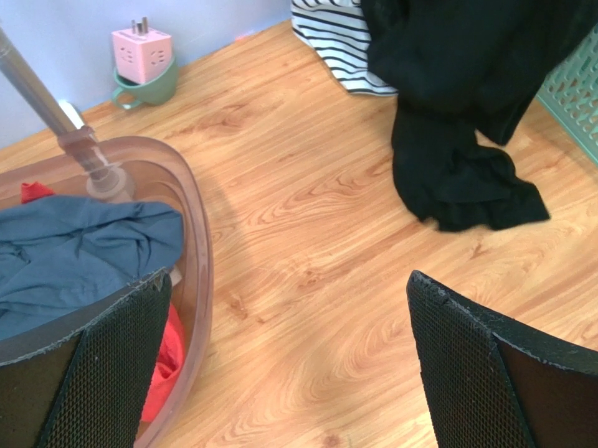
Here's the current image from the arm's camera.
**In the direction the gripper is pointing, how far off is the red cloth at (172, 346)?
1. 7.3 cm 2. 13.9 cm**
1.

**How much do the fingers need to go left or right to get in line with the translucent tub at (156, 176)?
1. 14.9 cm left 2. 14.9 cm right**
1.

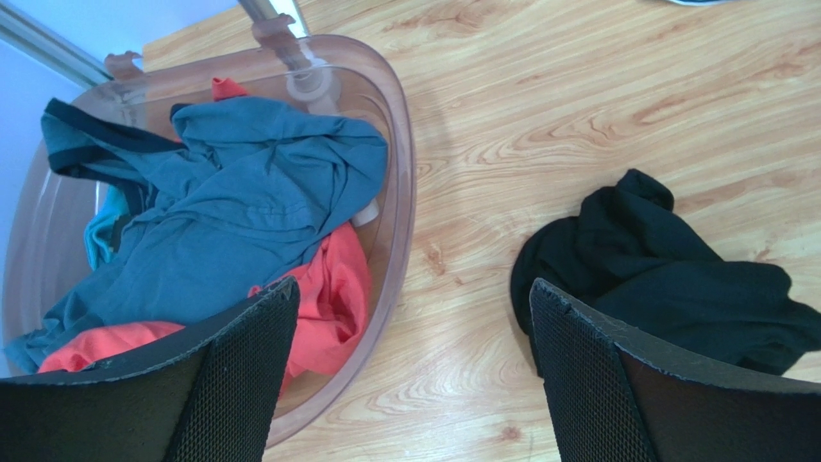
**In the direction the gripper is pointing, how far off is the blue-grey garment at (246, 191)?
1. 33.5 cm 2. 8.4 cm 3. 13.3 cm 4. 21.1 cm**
4.

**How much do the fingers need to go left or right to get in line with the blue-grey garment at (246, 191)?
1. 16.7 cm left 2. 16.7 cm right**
1.

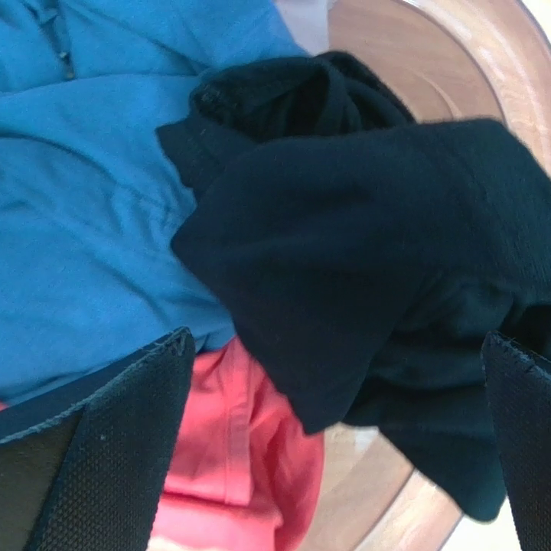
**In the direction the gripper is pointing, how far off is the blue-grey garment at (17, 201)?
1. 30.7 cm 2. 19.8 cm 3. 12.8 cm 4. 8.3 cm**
4.

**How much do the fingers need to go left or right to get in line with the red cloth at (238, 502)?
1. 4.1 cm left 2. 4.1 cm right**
1.

